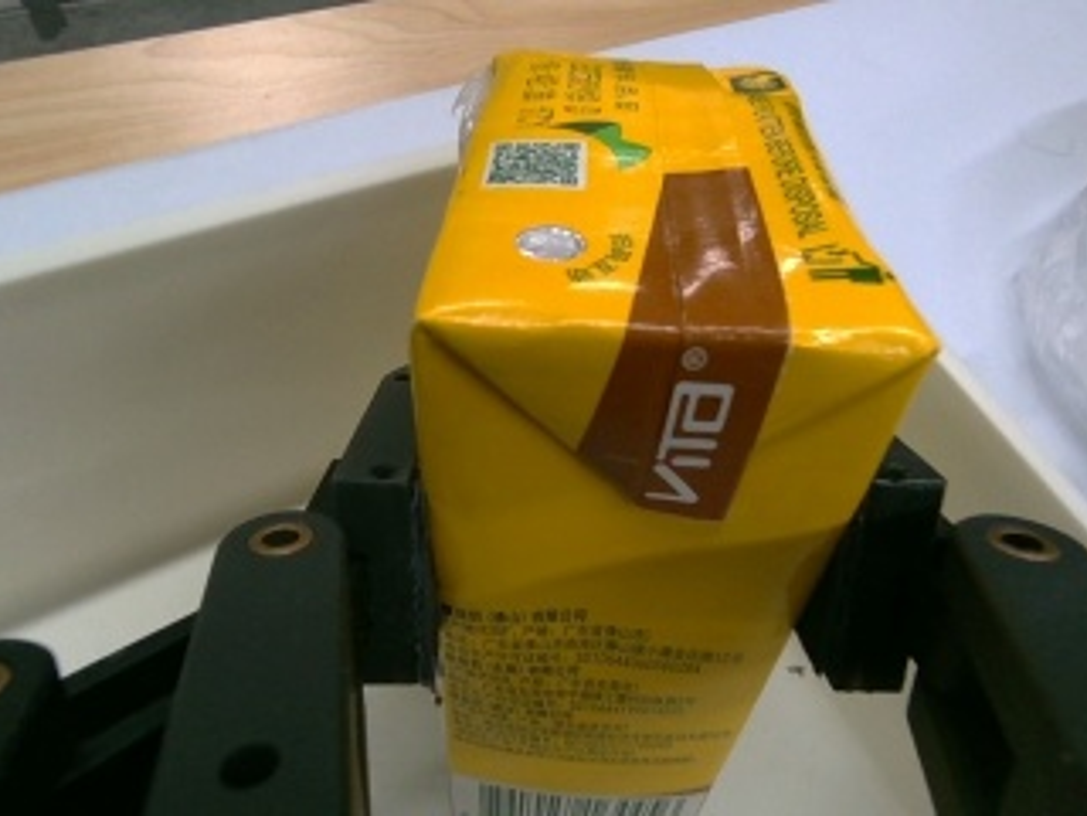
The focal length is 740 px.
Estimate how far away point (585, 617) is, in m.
0.081
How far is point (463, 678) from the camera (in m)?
0.090
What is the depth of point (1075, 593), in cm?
6.4
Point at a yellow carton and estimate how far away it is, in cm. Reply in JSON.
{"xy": [674, 348], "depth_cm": 6.0}
